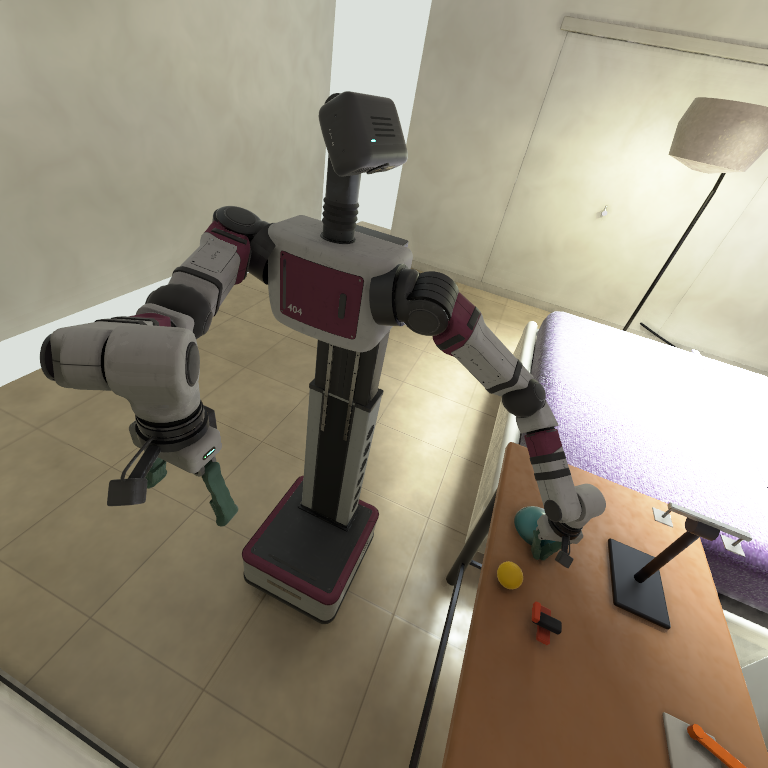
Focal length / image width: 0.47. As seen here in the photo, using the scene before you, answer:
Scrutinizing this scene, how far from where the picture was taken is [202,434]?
0.413 m

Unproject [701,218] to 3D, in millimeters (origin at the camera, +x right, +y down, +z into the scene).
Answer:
(2726, -1421, 3280)

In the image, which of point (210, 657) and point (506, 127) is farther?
point (506, 127)

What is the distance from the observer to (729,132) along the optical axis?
85.15 inches

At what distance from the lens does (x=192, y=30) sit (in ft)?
8.895

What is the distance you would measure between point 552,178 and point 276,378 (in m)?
3.103

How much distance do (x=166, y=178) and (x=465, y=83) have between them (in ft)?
8.804

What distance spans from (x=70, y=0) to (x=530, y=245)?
12.217 ft

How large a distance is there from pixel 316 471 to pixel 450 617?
698mm

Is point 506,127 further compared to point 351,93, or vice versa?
point 506,127

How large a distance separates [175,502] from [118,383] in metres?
1.629

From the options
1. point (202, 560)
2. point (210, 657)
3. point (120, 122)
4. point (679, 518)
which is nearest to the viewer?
point (679, 518)

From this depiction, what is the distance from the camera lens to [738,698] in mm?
760

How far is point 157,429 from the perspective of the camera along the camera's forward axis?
1.240 feet

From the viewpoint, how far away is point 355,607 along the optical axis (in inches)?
58.92

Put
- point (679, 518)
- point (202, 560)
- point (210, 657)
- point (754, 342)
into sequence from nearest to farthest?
1. point (679, 518)
2. point (210, 657)
3. point (202, 560)
4. point (754, 342)

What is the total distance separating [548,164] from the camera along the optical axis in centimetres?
348.4

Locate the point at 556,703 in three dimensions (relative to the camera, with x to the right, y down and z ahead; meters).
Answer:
(0.317, 0.587, 0.701)

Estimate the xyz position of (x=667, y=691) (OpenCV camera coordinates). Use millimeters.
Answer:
(555, 602, 748)

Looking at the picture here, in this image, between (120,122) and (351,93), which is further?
(120,122)

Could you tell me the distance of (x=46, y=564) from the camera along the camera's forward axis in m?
1.429

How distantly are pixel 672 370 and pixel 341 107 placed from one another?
2.393 metres

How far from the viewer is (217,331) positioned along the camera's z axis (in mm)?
2794
